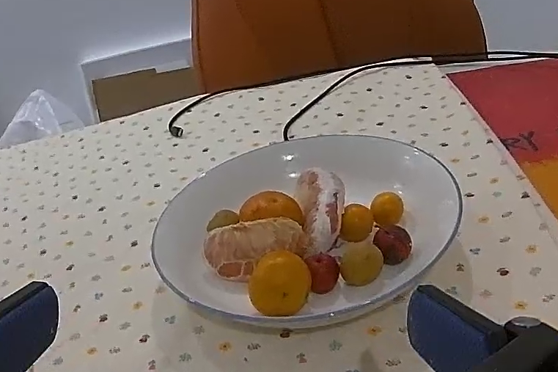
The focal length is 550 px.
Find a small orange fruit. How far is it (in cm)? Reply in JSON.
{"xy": [281, 279], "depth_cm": 30.3}
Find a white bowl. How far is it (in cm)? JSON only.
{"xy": [370, 163], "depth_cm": 41.1}
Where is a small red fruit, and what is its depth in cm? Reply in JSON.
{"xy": [325, 269], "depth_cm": 32.3}
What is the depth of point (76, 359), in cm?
32.7
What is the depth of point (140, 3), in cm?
181.0
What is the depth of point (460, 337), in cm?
10.4
